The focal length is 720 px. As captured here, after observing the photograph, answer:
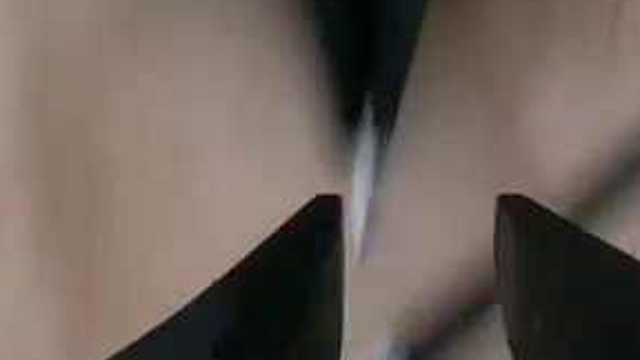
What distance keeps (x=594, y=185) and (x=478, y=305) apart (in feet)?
0.15

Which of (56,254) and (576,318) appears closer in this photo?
(576,318)

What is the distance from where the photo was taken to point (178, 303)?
20.2 centimetres

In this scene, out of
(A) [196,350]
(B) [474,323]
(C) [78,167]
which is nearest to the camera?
(A) [196,350]

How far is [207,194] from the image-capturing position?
0.21 meters

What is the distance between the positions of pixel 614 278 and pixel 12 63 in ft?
0.65

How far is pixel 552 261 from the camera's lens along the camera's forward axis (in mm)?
83

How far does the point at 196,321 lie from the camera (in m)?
0.07

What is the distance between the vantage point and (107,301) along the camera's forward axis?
0.668ft

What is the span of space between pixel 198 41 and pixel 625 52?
12.7 cm

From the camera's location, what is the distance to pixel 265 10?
21.8 centimetres

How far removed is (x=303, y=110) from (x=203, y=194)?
37mm

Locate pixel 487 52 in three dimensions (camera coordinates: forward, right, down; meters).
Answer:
(0.209, 0.050, -0.038)

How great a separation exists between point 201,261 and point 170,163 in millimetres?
30

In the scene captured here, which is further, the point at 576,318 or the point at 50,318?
the point at 50,318

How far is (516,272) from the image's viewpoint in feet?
0.31

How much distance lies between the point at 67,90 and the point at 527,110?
0.447ft

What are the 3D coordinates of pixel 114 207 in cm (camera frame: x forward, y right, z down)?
(20.9, -5.8, 0.7)

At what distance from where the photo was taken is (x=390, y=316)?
0.641 ft

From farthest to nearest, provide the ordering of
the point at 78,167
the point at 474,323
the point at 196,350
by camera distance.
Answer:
1. the point at 78,167
2. the point at 474,323
3. the point at 196,350

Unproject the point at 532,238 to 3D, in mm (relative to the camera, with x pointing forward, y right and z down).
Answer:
(89, 26, 7)

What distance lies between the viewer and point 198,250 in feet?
0.67

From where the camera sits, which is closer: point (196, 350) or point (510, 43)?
point (196, 350)
